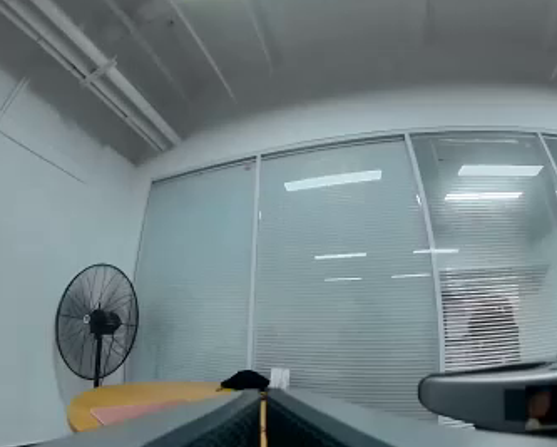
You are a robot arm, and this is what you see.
Relative to the camera, is point column 350, row 89 nearer than the standing fan @ column 99, row 318? (Y/N)
Answer:
N.
How far back from the lens is point column 189, row 357? I need it in meters.
Answer:
1.41 meters.
Quick one: depth of the distant table @ column 109, row 400? I need it in meters.
Answer:
0.62 meters.
